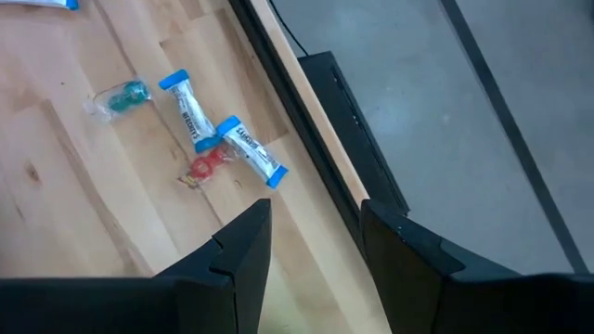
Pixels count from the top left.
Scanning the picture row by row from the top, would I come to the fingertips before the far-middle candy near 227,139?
no
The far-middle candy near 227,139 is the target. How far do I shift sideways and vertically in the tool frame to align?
0.086 m left, 0.037 m down
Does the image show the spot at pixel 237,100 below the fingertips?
no
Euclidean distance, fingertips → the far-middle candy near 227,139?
0.249 m
